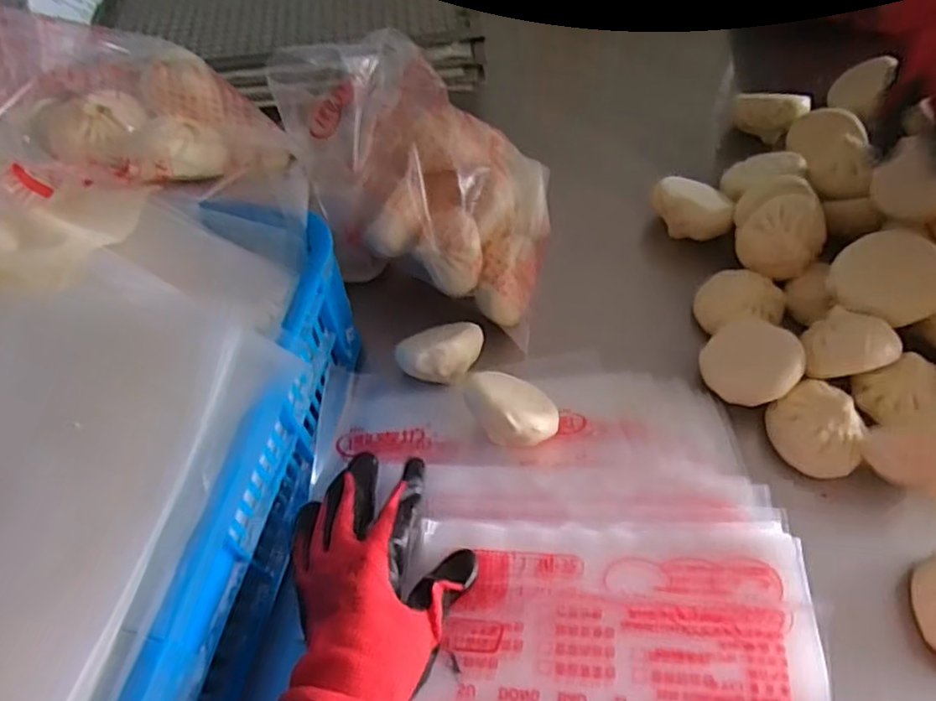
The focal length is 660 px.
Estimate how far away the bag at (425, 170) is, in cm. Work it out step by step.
Edge pixels: (272, 55), (532, 301)
Physical span ≈ 31.8 cm
Apparent span = sqrt((532 - 272)^2 + (301 - 55)^2) = 358 px
Depth = focal length * physical span / apparent span = 660 * 31.8 / 358 = 58.6 cm
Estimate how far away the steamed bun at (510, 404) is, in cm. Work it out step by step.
Edge pixels: (468, 408), (557, 408)
Physical span ≈ 7.0 cm
Apparent span = 557 - 468 = 89 px
Depth = focal length * physical span / apparent span = 660 * 7.0 / 89 = 51.9 cm
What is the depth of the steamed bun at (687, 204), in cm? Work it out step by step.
Edge pixels: (652, 206), (734, 206)
Physical span ≈ 8.0 cm
Apparent span = 734 - 652 = 82 px
Depth = focal length * physical span / apparent span = 660 * 8.0 / 82 = 64.4 cm
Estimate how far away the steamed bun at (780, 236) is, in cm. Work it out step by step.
Edge pixels: (735, 236), (826, 236)
Physical span ≈ 8.3 cm
Apparent span = 826 - 735 = 91 px
Depth = focal length * physical span / apparent span = 660 * 8.3 / 91 = 60.2 cm
